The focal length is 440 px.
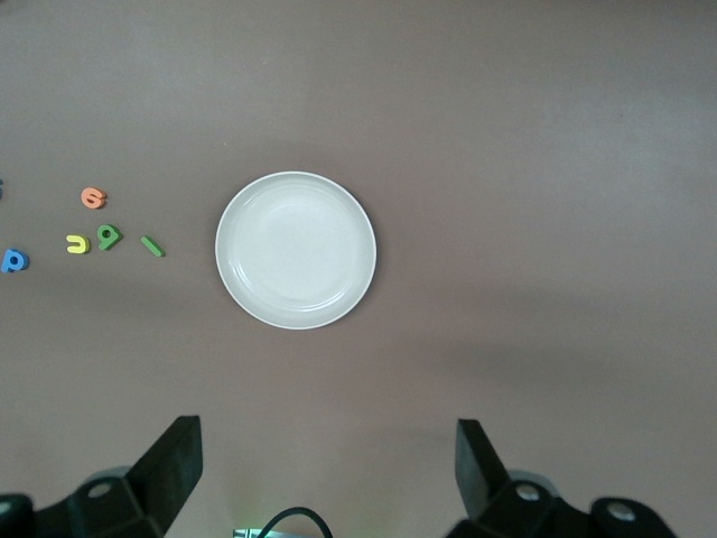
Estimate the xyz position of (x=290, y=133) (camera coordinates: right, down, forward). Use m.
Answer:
(-0.086, -0.167, 0.528)

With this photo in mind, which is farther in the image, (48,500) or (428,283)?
(48,500)

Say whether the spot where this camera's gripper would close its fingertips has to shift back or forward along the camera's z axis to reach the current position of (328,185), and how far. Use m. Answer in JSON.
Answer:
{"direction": "forward", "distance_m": 0.361}

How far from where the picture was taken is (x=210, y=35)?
1.650 feet

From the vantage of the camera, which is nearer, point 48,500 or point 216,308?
point 216,308

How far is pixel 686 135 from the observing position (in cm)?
52.2

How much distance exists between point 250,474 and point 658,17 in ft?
2.61

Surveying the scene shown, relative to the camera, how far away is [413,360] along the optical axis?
23.46 inches

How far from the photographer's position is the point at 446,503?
2.134ft

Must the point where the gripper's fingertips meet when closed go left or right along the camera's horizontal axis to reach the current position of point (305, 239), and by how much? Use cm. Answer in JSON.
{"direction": "left", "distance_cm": 6.1}

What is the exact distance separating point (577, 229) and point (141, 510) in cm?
56.8

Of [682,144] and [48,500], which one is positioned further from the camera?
[48,500]

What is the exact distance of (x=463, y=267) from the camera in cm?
56.4

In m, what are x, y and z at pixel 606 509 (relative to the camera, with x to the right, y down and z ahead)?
(0.055, 0.054, 0.097)

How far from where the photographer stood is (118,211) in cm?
55.2

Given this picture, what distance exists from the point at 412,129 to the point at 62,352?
565 mm

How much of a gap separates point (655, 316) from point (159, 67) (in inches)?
27.85

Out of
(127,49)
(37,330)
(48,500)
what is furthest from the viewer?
(48,500)

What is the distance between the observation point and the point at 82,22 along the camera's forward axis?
1.645ft

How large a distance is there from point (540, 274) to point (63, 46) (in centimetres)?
64.8

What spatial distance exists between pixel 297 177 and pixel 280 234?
0.08 metres

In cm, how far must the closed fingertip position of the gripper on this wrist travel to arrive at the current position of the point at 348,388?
45.6

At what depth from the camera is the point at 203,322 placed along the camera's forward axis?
1.927ft

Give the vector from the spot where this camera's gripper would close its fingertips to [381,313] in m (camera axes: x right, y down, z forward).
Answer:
(0.038, -0.003, 0.417)

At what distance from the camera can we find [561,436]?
24.42 inches

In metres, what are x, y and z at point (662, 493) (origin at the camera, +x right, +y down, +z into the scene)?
(0.448, 0.331, 0.639)

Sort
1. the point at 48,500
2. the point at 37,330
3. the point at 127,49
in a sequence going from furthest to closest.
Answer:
the point at 48,500
the point at 37,330
the point at 127,49
